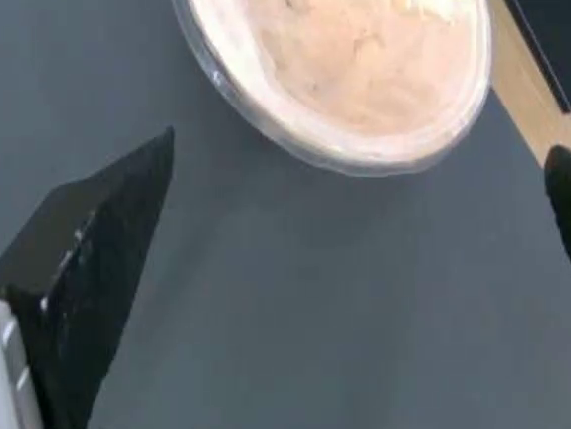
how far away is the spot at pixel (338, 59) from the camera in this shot 27.9 cm.
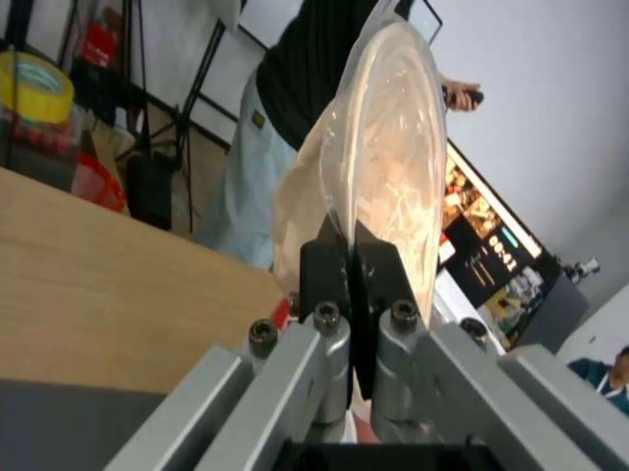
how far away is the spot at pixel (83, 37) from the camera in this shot 189.6 cm.
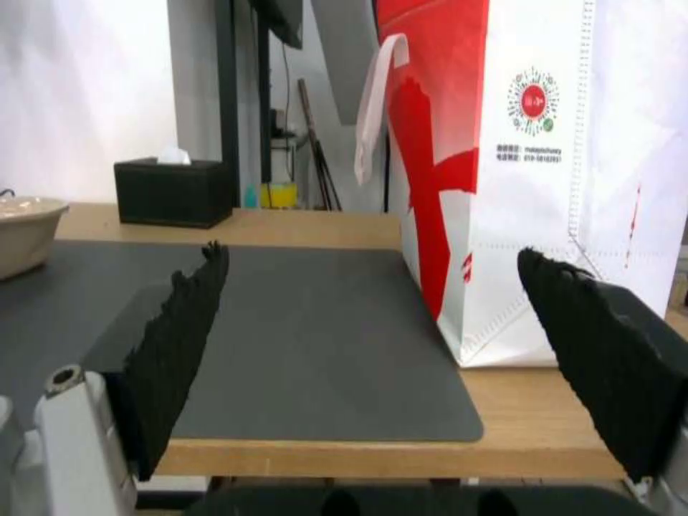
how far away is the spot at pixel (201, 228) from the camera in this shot 71.0 cm.
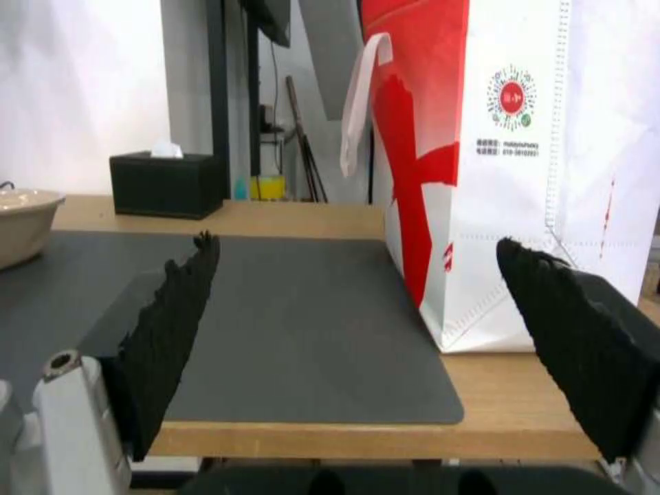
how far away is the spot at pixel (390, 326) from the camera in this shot 40.1 cm.
